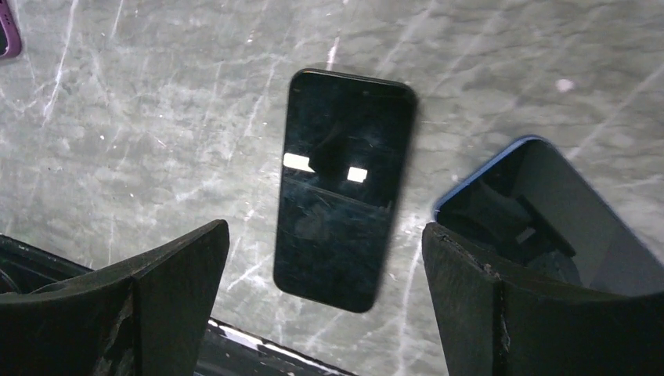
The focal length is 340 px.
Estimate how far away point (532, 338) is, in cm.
6.5
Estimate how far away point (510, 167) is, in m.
0.17
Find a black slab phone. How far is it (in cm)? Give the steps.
Location: (344, 188)
Edge pixels: (280, 182), (397, 200)
Size in pixels = √((397 − 280)² + (200 − 182)²) = 118 px
Real size ≈ 7.1 cm
Distance from the camera = focal length × real size / size in pixels = 340 × 7.1 / 118 = 20.5 cm
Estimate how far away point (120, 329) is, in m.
0.08
